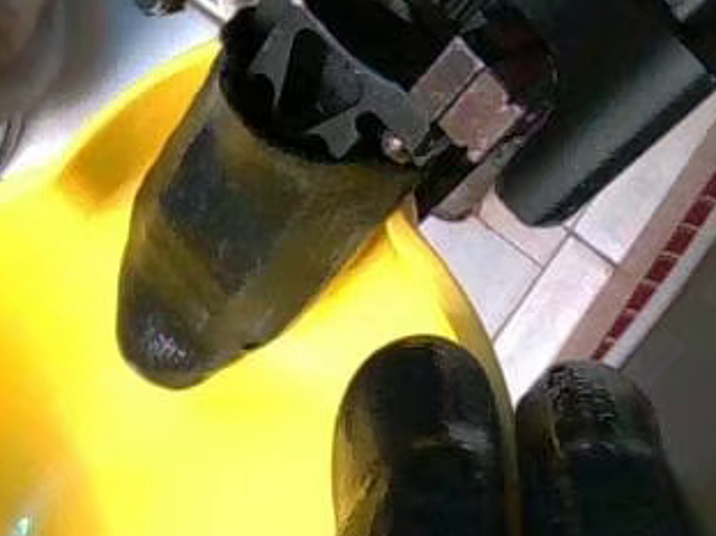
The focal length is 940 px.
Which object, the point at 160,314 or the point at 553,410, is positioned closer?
the point at 553,410

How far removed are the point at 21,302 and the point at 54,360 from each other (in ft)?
0.041

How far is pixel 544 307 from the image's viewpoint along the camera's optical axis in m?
0.553

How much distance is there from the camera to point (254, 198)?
4.64 inches

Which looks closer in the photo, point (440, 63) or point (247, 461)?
point (440, 63)

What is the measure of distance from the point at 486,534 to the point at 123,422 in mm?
113

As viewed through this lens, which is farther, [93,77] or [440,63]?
[93,77]

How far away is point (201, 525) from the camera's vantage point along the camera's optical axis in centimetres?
15.7

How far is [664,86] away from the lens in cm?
9.4

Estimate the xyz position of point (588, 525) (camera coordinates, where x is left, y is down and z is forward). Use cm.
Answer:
(-1.7, 1.9, 6.6)

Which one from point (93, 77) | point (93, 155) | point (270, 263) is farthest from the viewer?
point (93, 77)

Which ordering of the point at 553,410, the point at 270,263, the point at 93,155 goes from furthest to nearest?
the point at 93,155 > the point at 270,263 > the point at 553,410

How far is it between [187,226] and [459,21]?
5.0cm

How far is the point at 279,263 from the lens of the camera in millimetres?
124

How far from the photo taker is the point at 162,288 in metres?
0.139

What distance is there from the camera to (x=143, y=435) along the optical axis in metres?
0.165

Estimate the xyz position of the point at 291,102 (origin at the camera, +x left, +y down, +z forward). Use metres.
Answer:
(0.008, -0.019, 0.110)

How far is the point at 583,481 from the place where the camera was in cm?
7.2

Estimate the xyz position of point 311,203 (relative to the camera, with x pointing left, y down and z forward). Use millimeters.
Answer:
(5, -8, 114)

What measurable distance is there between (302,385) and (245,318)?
25 millimetres

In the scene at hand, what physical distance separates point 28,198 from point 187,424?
1.82 inches

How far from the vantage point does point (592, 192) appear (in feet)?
0.352
